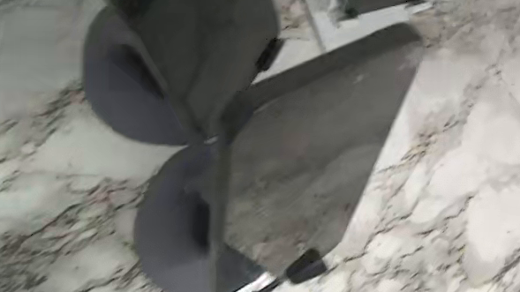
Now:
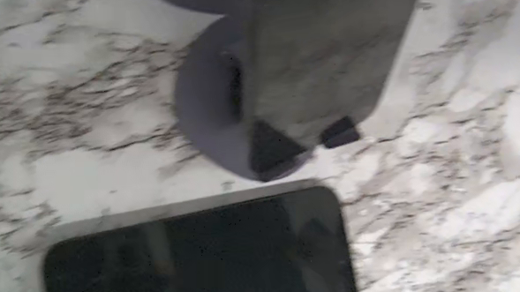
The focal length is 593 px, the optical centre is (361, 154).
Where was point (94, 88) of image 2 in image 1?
[50, 234]
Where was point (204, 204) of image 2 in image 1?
out of view
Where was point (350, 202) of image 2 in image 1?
out of view
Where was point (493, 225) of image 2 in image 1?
out of view
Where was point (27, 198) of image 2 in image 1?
out of view
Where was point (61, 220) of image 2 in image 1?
out of view
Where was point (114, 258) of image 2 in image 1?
out of view
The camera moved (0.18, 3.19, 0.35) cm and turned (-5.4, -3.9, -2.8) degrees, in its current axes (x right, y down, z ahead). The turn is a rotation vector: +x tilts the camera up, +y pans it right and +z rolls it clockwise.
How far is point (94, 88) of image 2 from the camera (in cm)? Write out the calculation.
Same point in image 1: (50, 234)
Lens distortion: small, but non-square pixels can throw off triangulation
Estimated depth ≈ 29.3 cm
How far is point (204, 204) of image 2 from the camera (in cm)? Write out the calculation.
Same point in image 1: out of view, so can't triangulate
Estimated depth ≈ 30.5 cm
